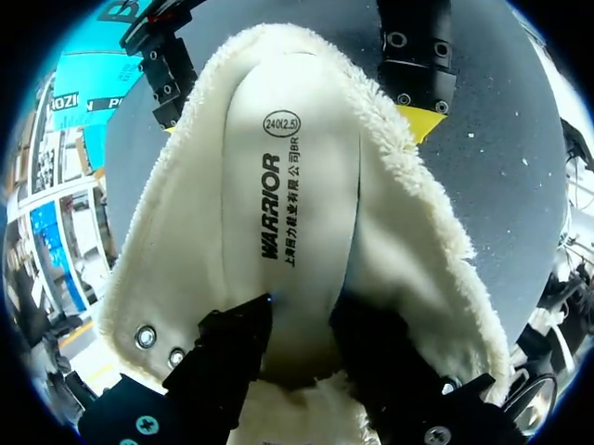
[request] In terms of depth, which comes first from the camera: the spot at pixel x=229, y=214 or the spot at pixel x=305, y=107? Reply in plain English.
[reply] Looks like the spot at pixel x=305, y=107.
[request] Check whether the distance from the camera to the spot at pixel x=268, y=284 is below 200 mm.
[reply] yep
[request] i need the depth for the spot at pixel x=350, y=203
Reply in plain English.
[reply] I'd say 77 mm.
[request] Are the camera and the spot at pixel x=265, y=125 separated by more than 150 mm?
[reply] nope
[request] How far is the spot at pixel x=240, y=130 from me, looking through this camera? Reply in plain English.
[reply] Its depth is about 77 mm.
